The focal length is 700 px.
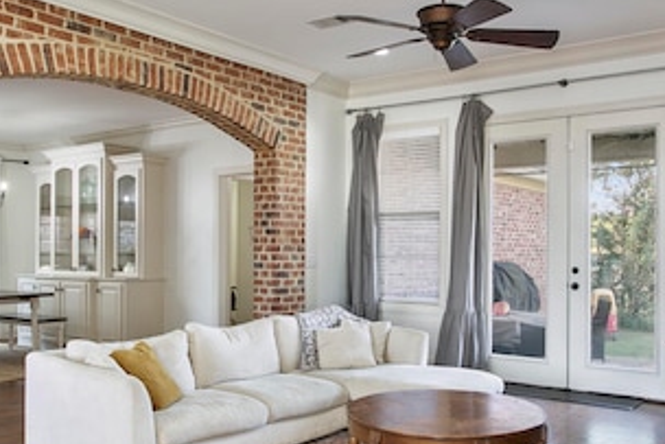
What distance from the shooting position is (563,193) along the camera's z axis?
19.0 feet

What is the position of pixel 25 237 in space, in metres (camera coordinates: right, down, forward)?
(-4.40, 0.23, 10.34)

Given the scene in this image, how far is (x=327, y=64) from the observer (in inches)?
250

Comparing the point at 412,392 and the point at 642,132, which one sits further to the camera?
the point at 642,132

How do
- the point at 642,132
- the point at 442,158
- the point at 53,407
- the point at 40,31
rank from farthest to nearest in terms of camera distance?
the point at 442,158
the point at 642,132
the point at 40,31
the point at 53,407

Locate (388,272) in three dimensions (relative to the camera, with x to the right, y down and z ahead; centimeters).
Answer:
(56, 49, 682)

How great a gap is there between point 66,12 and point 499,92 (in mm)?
3534

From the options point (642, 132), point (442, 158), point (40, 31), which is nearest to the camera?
point (40, 31)

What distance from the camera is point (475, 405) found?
357 centimetres

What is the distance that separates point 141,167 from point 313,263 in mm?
3082

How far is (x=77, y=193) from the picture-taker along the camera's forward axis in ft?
29.8

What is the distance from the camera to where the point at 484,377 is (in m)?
4.62

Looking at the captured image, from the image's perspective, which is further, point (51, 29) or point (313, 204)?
point (313, 204)

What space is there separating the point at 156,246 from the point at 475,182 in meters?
4.31

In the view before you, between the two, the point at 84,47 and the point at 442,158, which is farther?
the point at 442,158

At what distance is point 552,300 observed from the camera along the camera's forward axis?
19.1 ft

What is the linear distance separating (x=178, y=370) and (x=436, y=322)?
3.07 metres

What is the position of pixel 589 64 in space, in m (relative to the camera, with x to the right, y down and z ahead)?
(2.12, -1.29, 5.69)

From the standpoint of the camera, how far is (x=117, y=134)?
30.6ft

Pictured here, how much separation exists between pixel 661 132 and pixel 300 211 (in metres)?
3.12

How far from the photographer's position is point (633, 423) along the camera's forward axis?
4724 millimetres

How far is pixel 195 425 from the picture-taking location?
3.51 m

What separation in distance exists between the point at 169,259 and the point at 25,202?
3012 millimetres
